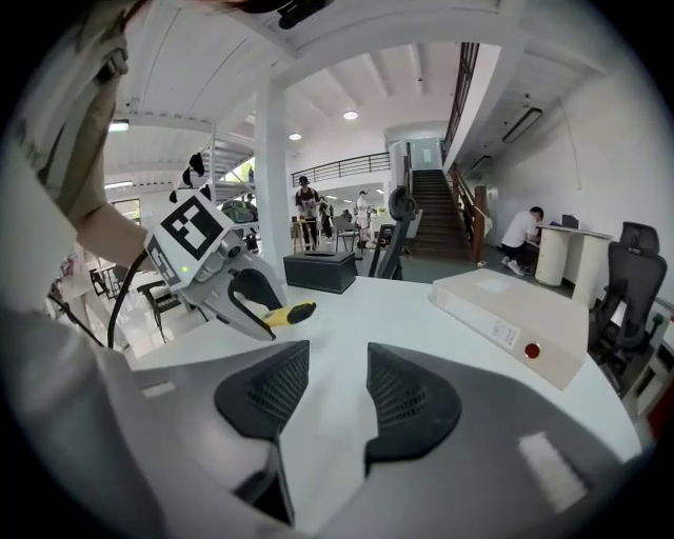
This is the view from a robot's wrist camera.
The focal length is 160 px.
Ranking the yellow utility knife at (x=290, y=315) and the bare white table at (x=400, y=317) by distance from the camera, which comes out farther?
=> The bare white table
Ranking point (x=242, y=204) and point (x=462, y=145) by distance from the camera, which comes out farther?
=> Point (x=462, y=145)
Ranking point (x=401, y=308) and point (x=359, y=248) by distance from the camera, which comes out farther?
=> Point (x=359, y=248)
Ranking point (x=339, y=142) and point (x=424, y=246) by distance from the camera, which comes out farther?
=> Point (x=339, y=142)
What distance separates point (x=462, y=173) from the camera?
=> 3.75 m
